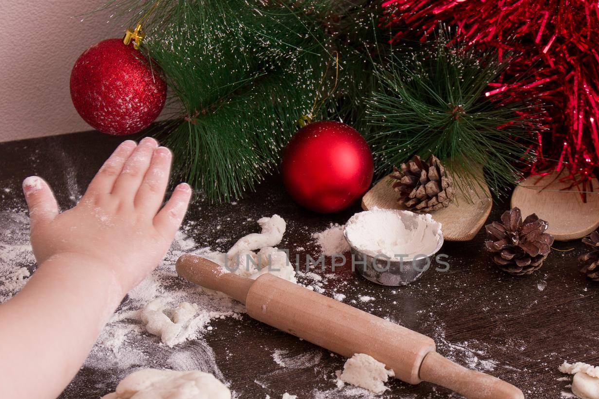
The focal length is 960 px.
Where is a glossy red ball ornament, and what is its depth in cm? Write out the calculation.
Position in the image: (116, 88)
Edges: (78, 58), (155, 118)
Size in pixels = √((155 - 78)² + (118 - 58)²) = 98 px
Actual size ≈ 7.9 cm
Depth = focal length × actual size / size in pixels = 960 × 7.9 / 98 = 77.4 cm
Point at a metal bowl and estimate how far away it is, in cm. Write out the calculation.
Position in the image: (393, 265)
Edges: (354, 268), (443, 244)
Size in pixels = √((443 - 354)² + (268 - 244)²) = 92 px
Actual size ≈ 6.8 cm
Depth = focal length × actual size / size in pixels = 960 × 6.8 / 92 = 71.0 cm
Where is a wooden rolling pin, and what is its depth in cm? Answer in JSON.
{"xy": [352, 333], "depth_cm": 63.4}
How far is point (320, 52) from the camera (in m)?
0.84
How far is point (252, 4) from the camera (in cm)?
80.4
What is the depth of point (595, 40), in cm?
73.6
